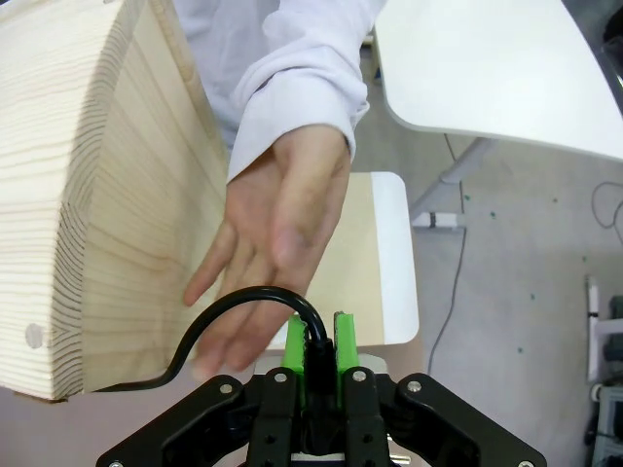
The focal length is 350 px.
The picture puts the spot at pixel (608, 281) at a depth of 54.3 in.
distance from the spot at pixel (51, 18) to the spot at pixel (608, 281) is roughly 84.3 in
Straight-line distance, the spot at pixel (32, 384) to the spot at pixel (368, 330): 13.1 in.
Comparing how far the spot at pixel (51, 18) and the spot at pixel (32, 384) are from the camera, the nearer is the spot at pixel (32, 384).
